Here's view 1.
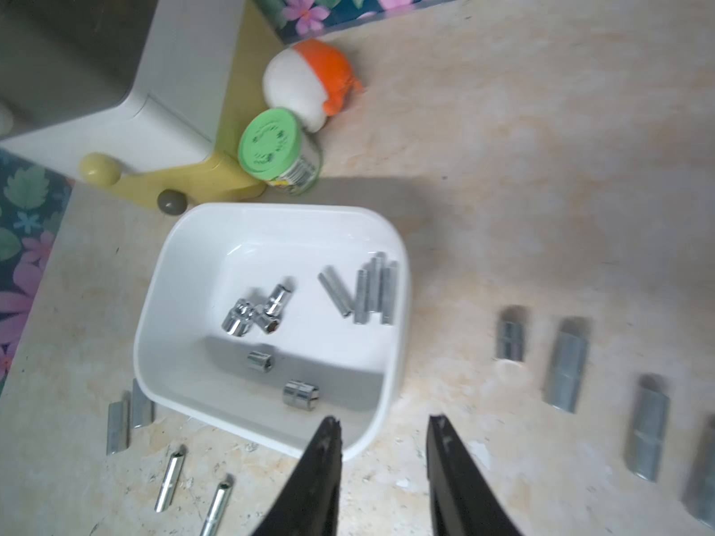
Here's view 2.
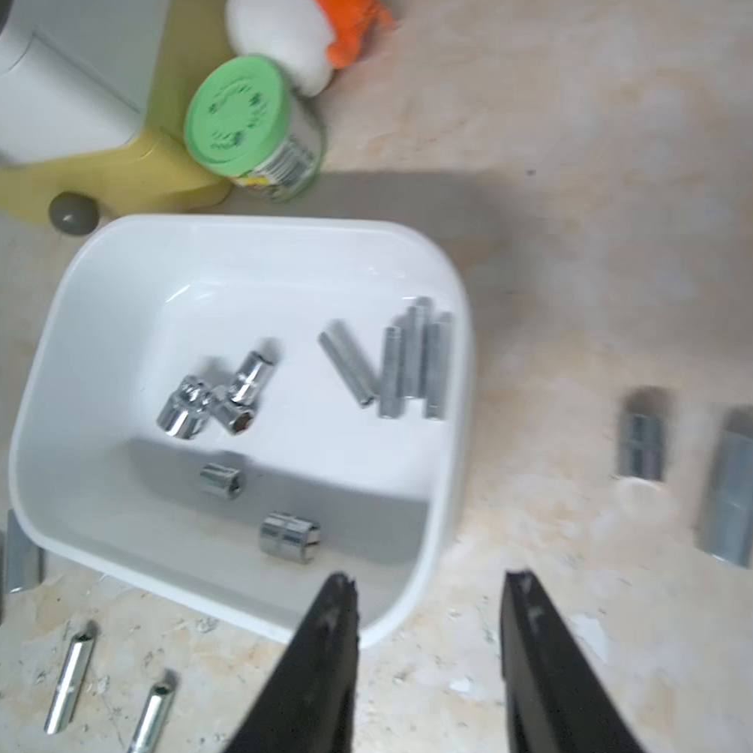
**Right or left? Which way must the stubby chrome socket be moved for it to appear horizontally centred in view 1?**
right

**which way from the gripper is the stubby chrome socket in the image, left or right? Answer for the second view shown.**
left

